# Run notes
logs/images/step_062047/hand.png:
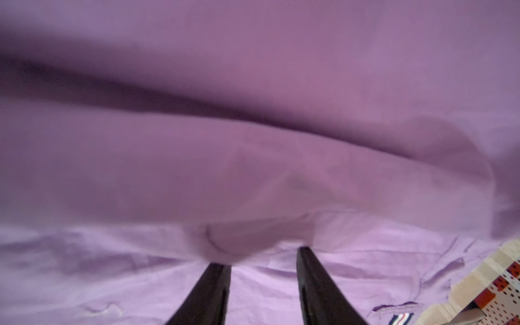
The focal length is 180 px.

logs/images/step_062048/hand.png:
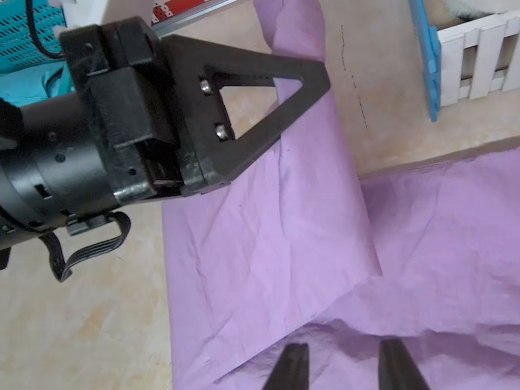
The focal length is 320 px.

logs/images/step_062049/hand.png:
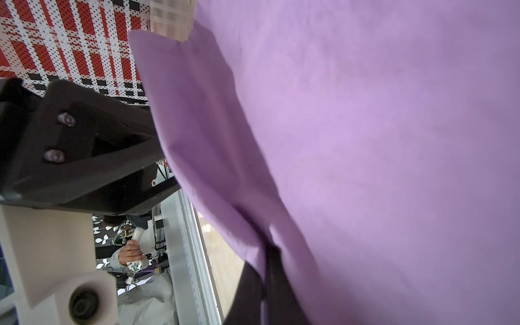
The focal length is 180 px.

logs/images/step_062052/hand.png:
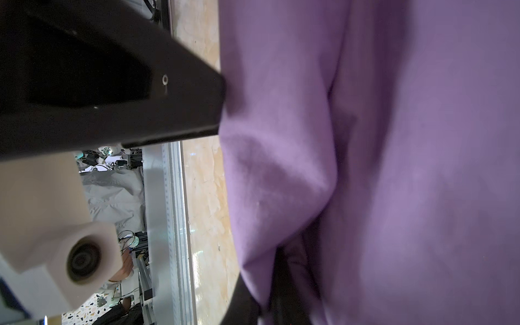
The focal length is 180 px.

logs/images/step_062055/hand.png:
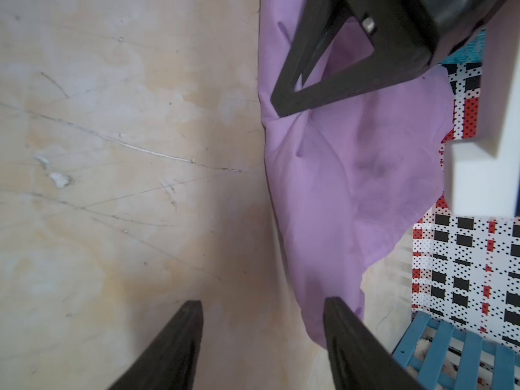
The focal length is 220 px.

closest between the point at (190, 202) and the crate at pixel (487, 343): the point at (190, 202)
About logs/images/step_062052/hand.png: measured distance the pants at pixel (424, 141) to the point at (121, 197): 1200 mm
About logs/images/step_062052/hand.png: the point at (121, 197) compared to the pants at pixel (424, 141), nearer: the pants at pixel (424, 141)
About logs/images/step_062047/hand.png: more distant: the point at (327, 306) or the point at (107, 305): the point at (107, 305)
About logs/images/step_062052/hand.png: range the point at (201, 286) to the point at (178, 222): 110 mm
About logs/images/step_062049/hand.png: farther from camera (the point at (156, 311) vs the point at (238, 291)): the point at (156, 311)
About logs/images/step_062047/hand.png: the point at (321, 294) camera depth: 66 mm
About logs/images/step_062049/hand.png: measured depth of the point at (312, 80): 53 mm
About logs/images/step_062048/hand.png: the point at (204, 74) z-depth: 169 mm
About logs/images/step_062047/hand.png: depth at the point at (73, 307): 91 mm
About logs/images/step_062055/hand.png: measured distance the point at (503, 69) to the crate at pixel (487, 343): 516 mm
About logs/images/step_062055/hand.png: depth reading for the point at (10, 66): 83 mm
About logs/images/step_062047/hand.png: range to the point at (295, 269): 109 mm
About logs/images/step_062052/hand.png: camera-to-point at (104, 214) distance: 919 mm
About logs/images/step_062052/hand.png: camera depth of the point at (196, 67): 59 mm
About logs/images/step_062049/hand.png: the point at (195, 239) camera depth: 253 mm
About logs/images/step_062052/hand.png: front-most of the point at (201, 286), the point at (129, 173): the point at (201, 286)
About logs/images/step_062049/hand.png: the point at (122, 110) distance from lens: 115 mm
